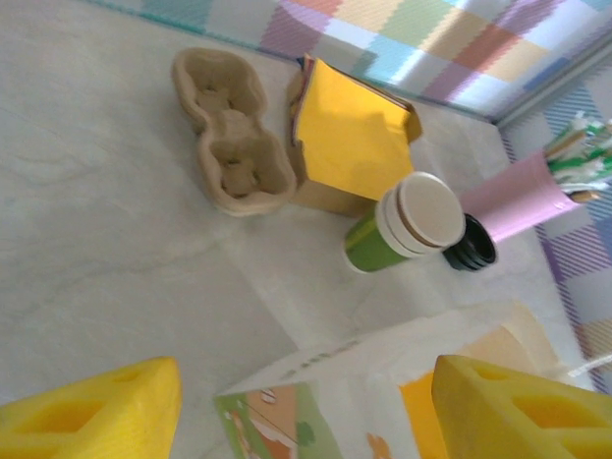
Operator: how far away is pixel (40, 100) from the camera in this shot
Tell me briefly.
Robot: Pixel (40, 100) appears at a camera distance of 409mm.
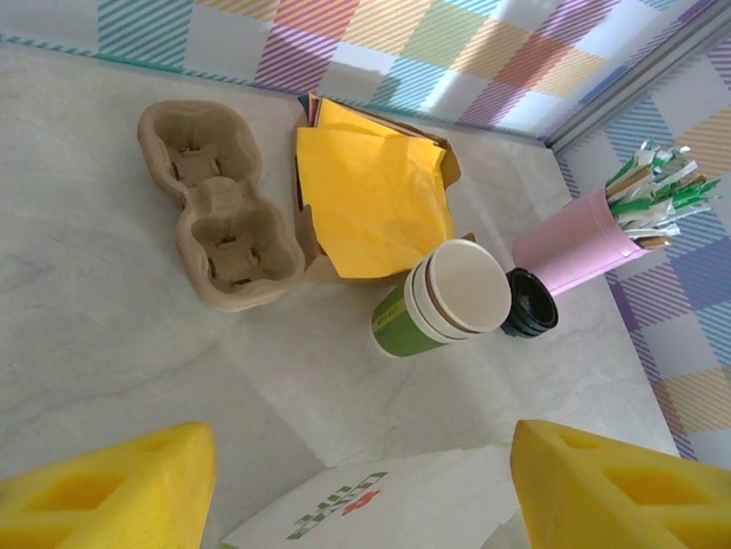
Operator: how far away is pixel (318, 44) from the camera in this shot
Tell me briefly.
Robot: Pixel (318, 44) appears at a camera distance of 554mm.
